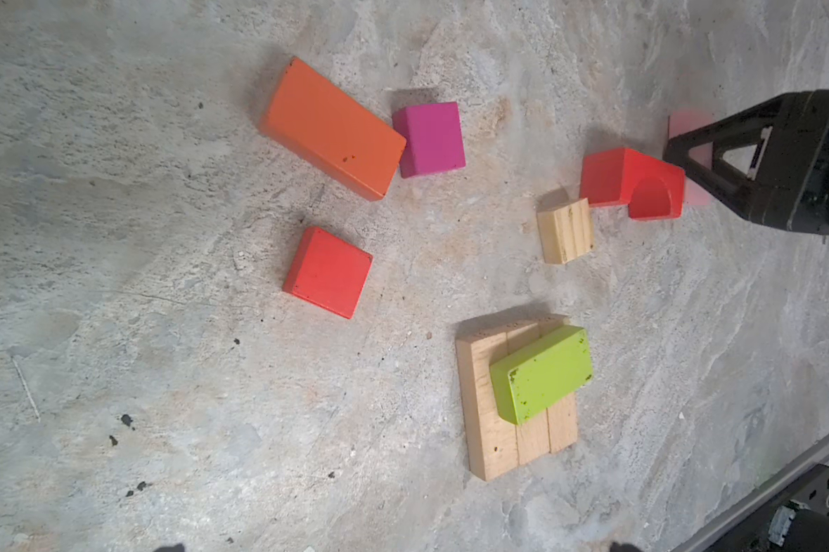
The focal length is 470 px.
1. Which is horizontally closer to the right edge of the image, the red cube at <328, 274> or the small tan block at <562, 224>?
the small tan block
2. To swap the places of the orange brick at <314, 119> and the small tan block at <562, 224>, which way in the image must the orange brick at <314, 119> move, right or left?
right
